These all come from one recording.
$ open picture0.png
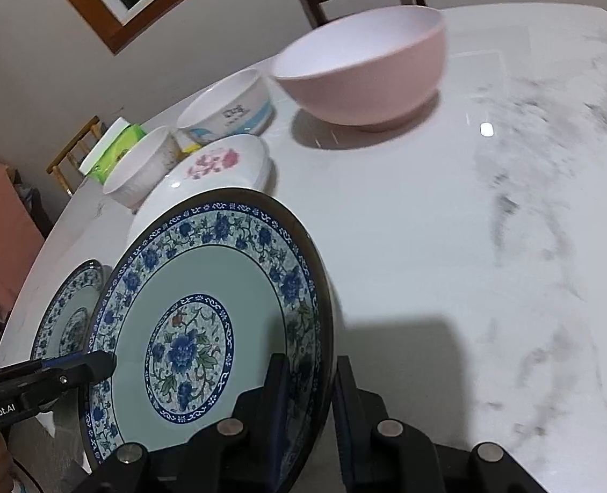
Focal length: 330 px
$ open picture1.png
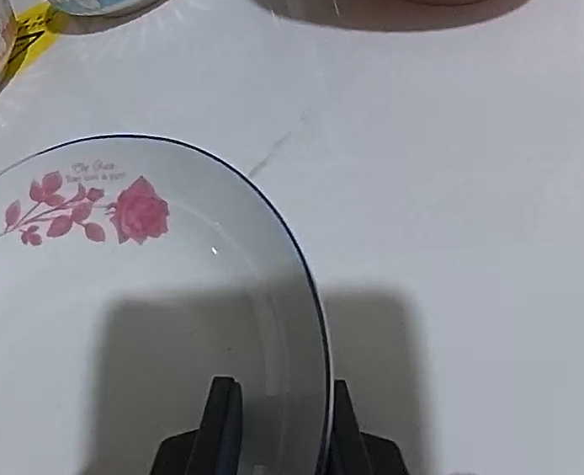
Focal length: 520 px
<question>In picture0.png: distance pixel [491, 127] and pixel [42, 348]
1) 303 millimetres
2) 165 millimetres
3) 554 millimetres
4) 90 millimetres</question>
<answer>3</answer>
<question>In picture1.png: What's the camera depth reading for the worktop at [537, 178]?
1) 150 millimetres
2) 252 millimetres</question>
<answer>1</answer>
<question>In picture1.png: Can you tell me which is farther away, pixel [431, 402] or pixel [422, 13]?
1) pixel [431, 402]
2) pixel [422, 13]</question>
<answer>2</answer>
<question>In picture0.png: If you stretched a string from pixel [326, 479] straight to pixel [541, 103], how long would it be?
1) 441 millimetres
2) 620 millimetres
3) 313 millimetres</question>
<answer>3</answer>
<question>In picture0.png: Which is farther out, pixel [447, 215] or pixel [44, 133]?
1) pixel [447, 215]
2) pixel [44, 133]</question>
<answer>2</answer>
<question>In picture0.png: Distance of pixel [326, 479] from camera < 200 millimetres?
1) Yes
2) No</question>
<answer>1</answer>
